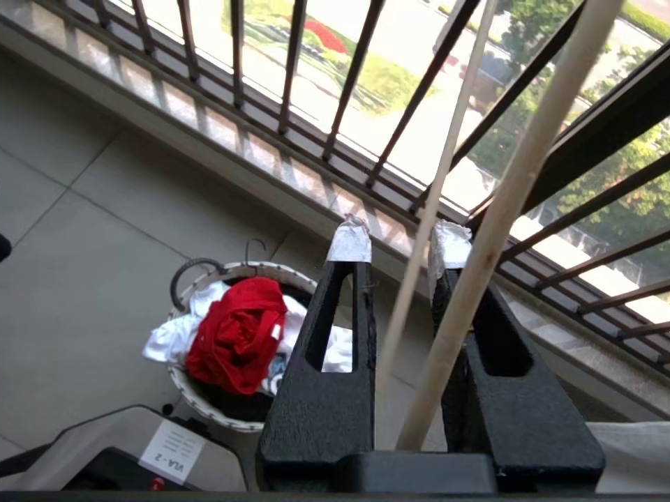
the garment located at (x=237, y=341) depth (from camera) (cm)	84.3
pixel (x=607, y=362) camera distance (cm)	107.7
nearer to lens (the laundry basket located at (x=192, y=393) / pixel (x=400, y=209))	laundry basket located at (x=192, y=393)
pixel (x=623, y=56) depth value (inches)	23.2
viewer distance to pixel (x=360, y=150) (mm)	1094
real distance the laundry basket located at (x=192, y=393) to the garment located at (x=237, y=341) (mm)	175
